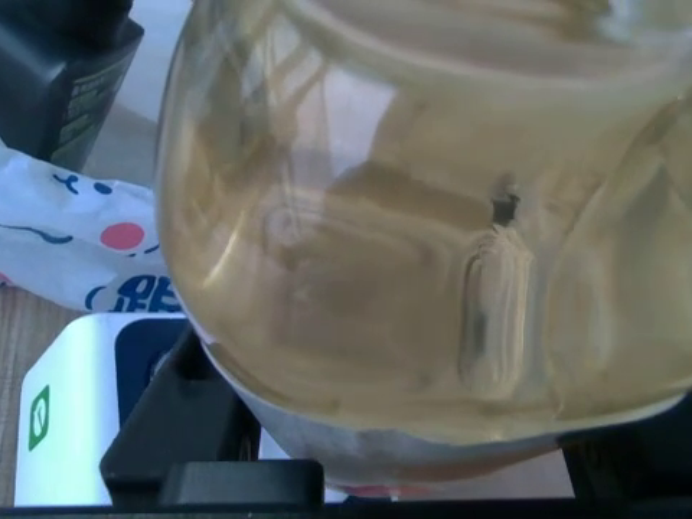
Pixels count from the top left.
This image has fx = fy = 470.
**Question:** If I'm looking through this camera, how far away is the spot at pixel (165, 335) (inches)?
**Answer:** 6.5 inches from the camera.

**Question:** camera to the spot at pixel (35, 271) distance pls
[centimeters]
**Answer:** I'd say 17.9 centimeters.

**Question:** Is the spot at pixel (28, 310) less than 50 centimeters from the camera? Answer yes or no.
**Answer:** Yes

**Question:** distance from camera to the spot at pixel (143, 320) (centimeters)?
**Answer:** The spot at pixel (143, 320) sits about 16.5 centimeters away.

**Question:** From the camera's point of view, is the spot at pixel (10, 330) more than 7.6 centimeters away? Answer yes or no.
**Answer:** Yes

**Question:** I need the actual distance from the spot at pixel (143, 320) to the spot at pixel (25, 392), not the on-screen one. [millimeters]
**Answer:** Approximately 54 millimeters.

